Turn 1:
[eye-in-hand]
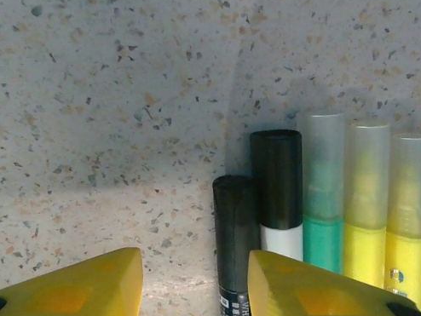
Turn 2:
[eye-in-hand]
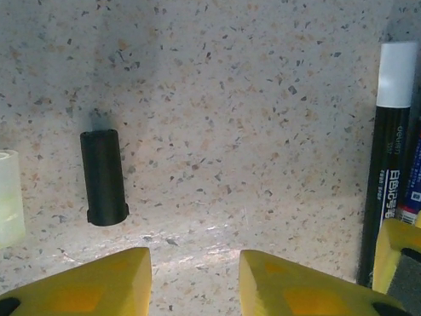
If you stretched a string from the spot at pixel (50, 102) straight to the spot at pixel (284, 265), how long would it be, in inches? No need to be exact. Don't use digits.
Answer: Four inches.
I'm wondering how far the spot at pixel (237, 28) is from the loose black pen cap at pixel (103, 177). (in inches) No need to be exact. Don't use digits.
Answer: Three inches.
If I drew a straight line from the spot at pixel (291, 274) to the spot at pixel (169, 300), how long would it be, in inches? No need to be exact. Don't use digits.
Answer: Four inches.
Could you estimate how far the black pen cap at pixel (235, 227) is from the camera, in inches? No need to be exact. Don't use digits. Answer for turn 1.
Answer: Four inches.
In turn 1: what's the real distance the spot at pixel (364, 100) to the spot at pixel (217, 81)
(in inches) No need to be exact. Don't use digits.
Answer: Two inches.
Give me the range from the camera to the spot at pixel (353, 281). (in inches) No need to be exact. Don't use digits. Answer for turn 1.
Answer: Three inches.
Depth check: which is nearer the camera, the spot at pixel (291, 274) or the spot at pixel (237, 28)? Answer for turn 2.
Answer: The spot at pixel (291, 274).
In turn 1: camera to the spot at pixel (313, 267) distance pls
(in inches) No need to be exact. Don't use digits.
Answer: Three inches.
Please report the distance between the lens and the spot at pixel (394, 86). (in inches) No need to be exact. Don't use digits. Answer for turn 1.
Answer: Five inches.
